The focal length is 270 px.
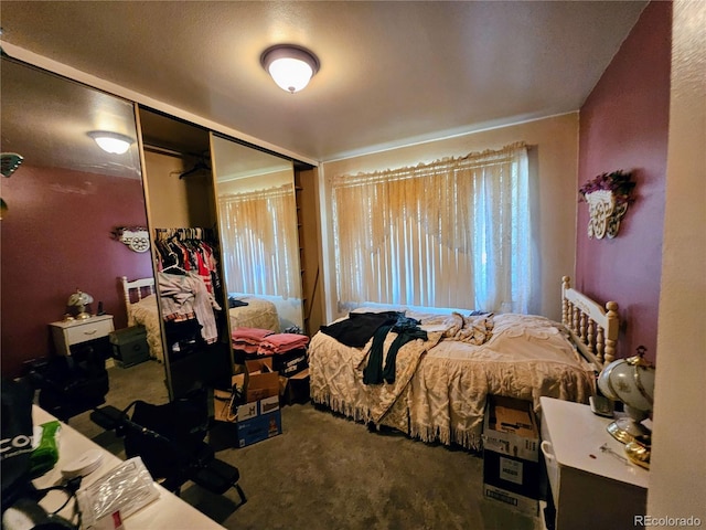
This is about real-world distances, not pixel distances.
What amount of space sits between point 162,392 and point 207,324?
58cm

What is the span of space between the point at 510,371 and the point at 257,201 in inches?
116

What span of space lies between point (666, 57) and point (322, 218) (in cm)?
314

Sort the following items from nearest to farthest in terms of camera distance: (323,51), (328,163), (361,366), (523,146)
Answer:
(323,51)
(361,366)
(523,146)
(328,163)

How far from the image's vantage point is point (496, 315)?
2604mm

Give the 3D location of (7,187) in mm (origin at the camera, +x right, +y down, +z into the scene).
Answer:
(-1647, -370, 1279)

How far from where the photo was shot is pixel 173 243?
6.97 feet

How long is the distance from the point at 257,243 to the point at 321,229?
0.91 metres

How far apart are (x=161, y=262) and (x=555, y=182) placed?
11.3ft

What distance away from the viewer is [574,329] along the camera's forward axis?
2.10 meters

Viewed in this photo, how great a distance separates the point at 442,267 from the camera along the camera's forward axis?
117 inches

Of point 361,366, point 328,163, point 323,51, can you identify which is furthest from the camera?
point 328,163

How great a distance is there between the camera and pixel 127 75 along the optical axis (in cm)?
163

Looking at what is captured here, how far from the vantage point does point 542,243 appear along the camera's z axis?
2.59 m

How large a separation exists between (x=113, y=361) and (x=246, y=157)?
208 centimetres

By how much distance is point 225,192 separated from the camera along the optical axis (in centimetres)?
258

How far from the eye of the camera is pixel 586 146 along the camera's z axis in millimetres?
2170

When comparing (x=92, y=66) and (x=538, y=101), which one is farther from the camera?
(x=538, y=101)

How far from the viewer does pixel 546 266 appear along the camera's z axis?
2590 mm

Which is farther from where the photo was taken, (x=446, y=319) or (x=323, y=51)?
(x=446, y=319)

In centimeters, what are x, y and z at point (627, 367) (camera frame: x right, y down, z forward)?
(106, 40, 104)

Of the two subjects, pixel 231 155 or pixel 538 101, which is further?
pixel 231 155

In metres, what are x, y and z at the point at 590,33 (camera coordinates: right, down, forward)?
(1.25, -1.22, 1.42)
